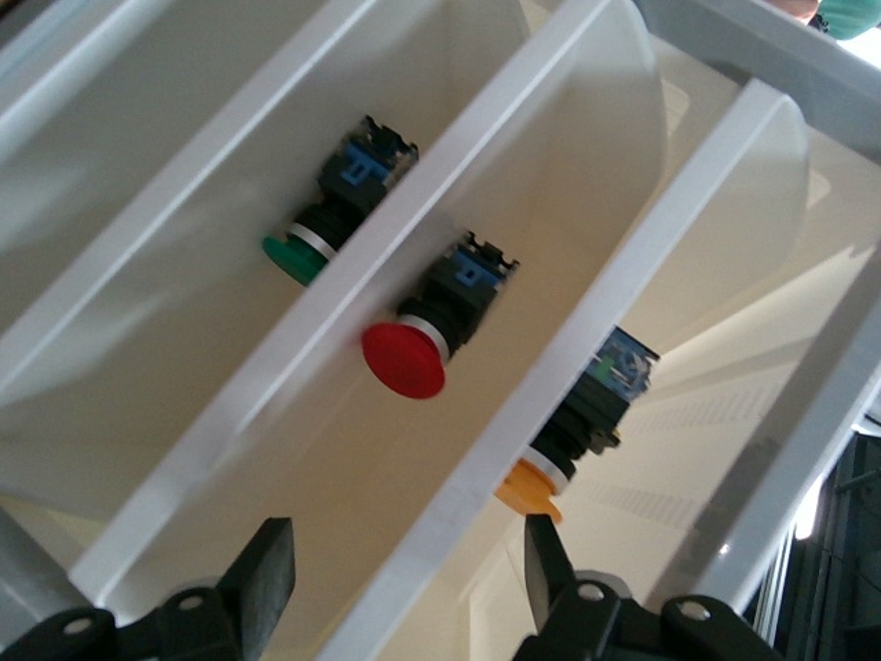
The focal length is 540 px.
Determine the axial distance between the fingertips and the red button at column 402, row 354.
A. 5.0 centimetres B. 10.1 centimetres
A. 5.0 centimetres
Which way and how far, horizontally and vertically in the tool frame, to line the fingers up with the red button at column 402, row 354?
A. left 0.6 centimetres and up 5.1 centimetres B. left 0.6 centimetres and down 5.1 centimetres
A. left 0.6 centimetres and up 5.1 centimetres
